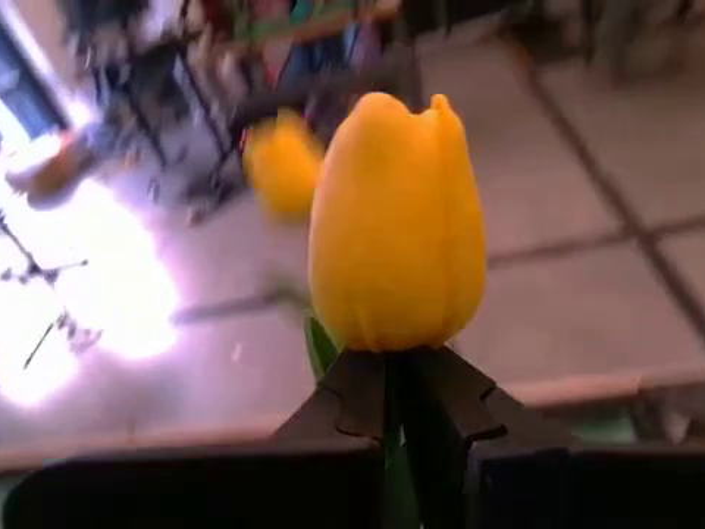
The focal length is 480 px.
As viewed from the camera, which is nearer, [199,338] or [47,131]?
[199,338]

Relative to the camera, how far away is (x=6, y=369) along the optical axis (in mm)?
2405

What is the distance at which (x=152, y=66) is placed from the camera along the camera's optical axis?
9.907 ft

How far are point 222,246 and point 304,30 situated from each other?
132.8cm

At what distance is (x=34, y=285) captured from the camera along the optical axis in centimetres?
309.9

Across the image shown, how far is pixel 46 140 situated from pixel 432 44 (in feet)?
13.315

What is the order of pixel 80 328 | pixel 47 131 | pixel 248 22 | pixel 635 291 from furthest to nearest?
pixel 47 131 → pixel 248 22 → pixel 80 328 → pixel 635 291

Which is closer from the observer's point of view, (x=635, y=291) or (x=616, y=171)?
(x=635, y=291)

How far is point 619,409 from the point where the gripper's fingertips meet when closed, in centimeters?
36.2

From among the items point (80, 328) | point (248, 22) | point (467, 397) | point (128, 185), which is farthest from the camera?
point (128, 185)

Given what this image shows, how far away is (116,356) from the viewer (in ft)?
7.278

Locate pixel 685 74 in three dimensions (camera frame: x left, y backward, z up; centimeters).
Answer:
(-202.1, -284.8, 115.6)

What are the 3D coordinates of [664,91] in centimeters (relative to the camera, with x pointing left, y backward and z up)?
(-183.8, -276.5, 101.7)

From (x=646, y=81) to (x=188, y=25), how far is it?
294.9 cm

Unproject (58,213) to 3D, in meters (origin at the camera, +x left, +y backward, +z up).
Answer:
(2.476, -4.007, 0.426)

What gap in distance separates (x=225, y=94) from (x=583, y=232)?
7.566 ft

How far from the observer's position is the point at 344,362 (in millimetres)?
83

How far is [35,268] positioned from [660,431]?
11.988 ft

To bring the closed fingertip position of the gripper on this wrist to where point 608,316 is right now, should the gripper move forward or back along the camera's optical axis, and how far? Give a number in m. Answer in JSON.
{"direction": "forward", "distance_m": 1.475}

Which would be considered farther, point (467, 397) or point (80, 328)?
point (80, 328)

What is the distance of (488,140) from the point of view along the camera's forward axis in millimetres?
2899

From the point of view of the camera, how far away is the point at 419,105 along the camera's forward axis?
3097mm

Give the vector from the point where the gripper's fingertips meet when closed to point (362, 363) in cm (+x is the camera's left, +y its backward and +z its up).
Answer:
(1.0, 2.6, 0.1)

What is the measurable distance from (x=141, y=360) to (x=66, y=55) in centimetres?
398.9

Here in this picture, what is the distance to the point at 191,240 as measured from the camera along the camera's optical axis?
9.734ft

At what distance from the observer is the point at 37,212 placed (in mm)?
4189

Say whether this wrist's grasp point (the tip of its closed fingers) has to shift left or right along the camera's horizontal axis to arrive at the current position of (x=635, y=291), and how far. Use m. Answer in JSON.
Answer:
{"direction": "right", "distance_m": 0.972}
